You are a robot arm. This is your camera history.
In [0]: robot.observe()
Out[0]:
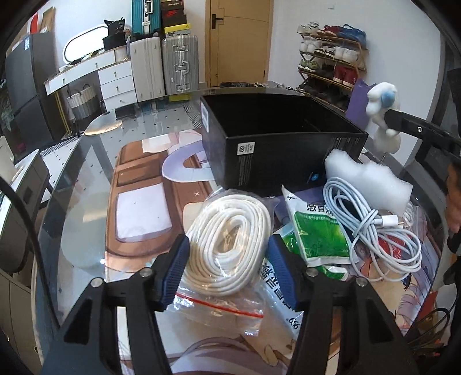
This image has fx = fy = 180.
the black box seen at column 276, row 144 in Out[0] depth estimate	13 cm
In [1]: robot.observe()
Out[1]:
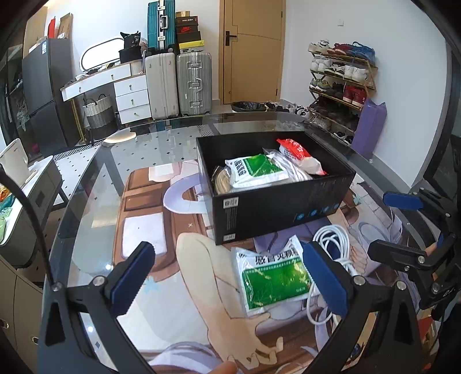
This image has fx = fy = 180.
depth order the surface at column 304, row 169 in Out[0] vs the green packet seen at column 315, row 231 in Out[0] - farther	the surface at column 304, row 169 in Out[0]
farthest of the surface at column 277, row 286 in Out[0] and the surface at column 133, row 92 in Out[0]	the surface at column 133, row 92 in Out[0]
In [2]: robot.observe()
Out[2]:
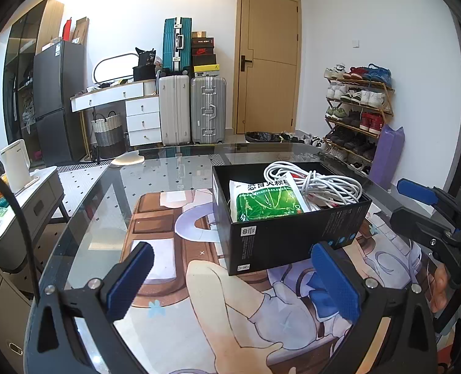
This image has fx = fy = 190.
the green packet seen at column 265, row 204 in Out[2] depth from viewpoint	19 cm
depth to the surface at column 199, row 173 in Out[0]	20 cm
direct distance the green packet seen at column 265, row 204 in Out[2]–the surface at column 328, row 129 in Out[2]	217 cm
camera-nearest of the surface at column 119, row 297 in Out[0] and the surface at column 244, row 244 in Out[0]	the surface at column 119, row 297 in Out[0]
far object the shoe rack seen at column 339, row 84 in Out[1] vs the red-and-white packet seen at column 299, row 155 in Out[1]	the shoe rack
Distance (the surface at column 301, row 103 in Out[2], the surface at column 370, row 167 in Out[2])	146 cm
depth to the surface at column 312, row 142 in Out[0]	13 cm
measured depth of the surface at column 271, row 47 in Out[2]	190 cm
